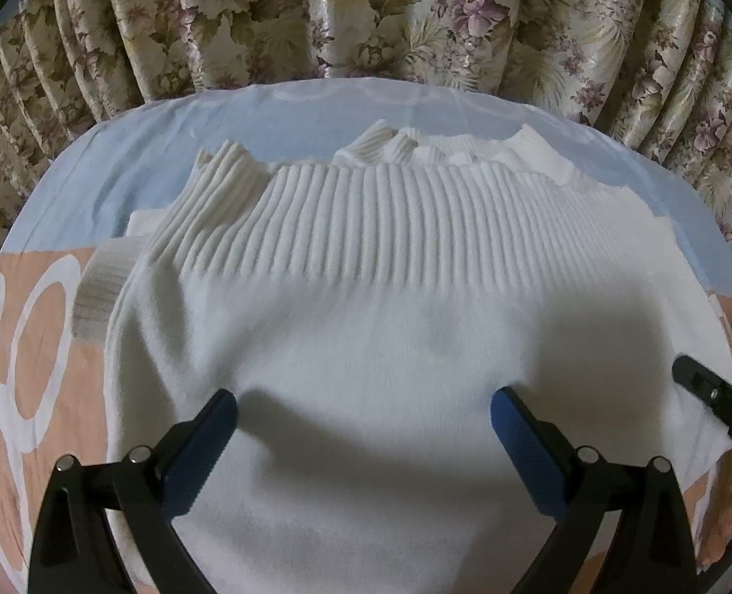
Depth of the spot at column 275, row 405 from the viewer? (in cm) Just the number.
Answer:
11
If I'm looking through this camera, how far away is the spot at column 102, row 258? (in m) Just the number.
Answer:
0.11
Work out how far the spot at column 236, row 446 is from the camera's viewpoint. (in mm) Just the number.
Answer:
102
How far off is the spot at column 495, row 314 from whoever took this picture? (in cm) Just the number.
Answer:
13
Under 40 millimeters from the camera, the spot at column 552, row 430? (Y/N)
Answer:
N
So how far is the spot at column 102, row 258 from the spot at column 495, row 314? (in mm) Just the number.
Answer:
188
